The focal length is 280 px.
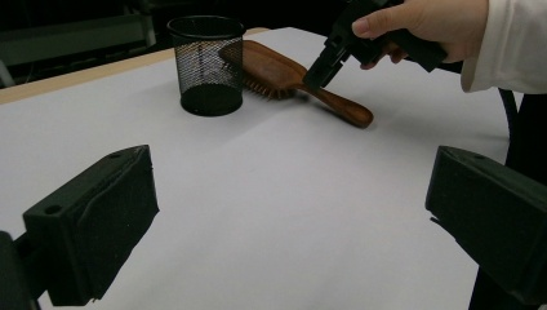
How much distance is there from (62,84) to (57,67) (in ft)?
5.32

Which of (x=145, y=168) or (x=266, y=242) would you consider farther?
(x=266, y=242)

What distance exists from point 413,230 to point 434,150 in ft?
0.45

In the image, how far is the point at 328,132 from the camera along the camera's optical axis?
345mm

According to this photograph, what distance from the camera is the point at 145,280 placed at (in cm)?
18.9

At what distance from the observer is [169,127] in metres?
0.33

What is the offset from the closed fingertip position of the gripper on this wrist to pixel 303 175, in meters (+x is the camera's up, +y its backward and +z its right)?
(-0.018, -0.171, 0.021)

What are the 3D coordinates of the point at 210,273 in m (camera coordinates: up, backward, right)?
(-0.083, -0.197, -0.044)

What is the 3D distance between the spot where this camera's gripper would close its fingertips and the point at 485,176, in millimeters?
60

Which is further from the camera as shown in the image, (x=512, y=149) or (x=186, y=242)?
(x=512, y=149)

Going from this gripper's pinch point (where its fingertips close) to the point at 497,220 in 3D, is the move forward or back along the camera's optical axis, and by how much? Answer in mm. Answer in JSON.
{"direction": "back", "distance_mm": 42}

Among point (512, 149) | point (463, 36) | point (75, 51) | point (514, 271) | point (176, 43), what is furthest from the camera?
point (75, 51)

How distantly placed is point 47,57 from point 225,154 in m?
1.63

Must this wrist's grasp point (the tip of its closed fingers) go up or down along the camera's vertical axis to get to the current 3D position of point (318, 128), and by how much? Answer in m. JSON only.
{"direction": "up", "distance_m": 0.035}

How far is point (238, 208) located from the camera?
0.24 m

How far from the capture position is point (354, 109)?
35.0 cm

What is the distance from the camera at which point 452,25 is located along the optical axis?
0.26m

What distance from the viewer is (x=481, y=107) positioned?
0.43 m

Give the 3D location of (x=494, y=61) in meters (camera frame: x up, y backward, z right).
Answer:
(0.089, -0.265, 0.211)

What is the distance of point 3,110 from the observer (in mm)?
332

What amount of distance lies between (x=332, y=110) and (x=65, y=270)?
0.36 meters

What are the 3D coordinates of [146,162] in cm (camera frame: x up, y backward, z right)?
(-0.2, -8.4, -3.8)

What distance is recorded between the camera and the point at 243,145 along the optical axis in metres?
0.31

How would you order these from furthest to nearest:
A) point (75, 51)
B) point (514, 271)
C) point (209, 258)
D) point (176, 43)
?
point (75, 51)
point (176, 43)
point (209, 258)
point (514, 271)

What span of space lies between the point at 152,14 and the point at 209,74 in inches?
66.65

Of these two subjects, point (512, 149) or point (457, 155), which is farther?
point (512, 149)

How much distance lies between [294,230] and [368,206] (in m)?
0.08
